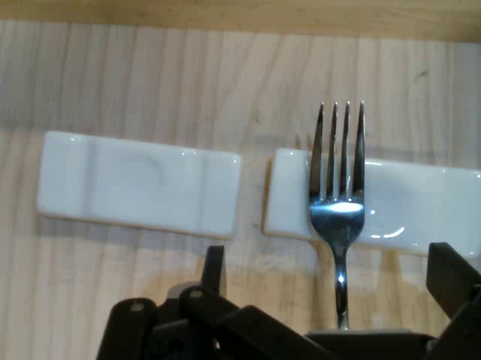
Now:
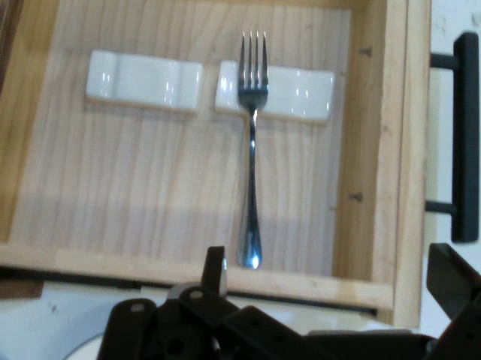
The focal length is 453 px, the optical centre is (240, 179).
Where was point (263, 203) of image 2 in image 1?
out of view
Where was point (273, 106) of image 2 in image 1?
[372, 229]
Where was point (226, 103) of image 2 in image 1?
[287, 223]
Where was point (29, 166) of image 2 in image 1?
out of view
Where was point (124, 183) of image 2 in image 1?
out of view
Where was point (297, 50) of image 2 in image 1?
[403, 117]
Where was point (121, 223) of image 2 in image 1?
out of view
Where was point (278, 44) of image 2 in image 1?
[369, 107]
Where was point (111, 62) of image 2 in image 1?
[80, 152]
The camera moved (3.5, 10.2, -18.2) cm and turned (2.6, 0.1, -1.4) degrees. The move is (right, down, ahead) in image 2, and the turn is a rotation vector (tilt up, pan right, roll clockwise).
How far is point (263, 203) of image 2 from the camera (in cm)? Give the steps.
Match in image 1: out of view, so can't triangulate
Estimated depth ≈ 40.2 cm
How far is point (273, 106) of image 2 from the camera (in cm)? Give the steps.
Match in image 1: (372, 229)
Lens distortion: small
Corrected for the turn = (372, 229) rotated by (-2.6, -0.1, 1.4) degrees = (370, 253)
Shift in y = 253 - 106 = 147 px
Pixels from centre = 253 - 179 = 74 px
Depth = (focal length * move down - pixels from centre * move ahead) / shift = (453 * 10.2 - 74 * (-18.2)) / 147 = (4620.6 - (-1346.8)) / 147 = 5967.4 / 147 = 40.6 cm
